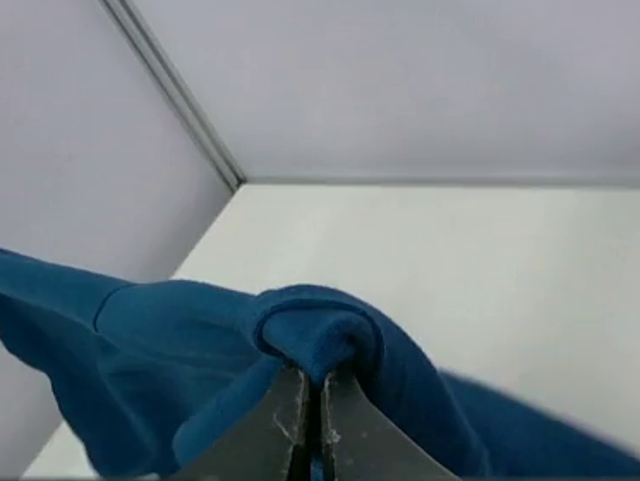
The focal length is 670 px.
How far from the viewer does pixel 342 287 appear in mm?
836

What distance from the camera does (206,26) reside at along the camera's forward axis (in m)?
0.932

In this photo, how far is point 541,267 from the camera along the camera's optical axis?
2.377 ft

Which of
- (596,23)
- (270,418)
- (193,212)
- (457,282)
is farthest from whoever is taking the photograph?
(193,212)

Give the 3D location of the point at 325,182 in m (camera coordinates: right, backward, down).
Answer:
(0.008, -1.044, -0.088)

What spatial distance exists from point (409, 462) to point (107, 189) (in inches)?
38.26

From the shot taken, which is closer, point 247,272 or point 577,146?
point 577,146

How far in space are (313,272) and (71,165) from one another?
1.235 feet

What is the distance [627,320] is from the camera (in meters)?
0.631

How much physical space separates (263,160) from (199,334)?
3.029ft

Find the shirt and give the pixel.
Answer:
(155, 347)

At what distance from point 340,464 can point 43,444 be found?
97.1cm

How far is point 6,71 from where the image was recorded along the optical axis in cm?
86.5

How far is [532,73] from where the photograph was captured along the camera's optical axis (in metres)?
0.740

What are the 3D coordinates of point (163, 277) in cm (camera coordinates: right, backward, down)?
(-25.2, -108.4, 6.0)

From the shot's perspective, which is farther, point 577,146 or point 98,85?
point 98,85

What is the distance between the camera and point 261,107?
1.005 metres

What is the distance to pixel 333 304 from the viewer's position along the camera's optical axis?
0.466 feet
